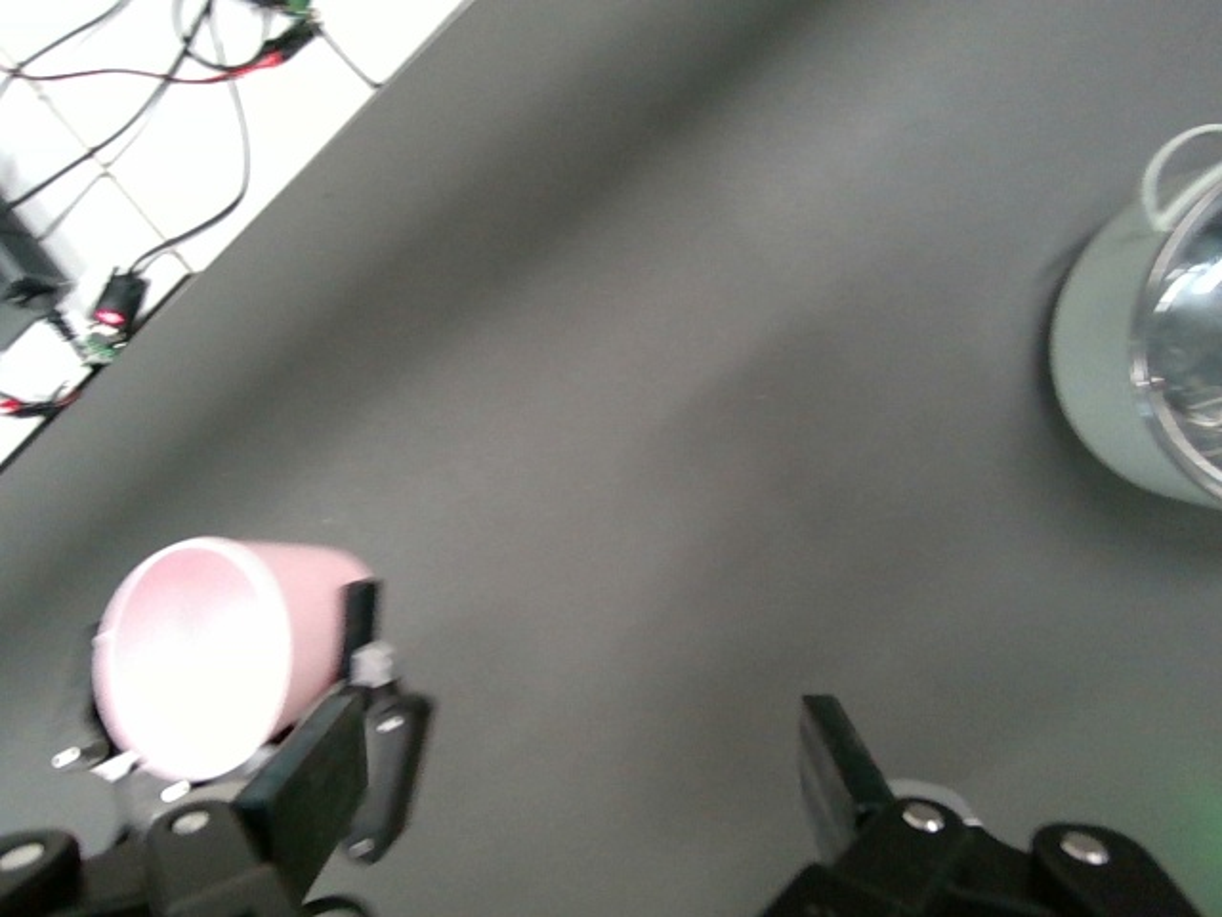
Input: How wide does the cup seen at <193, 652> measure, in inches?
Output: 3.6 inches
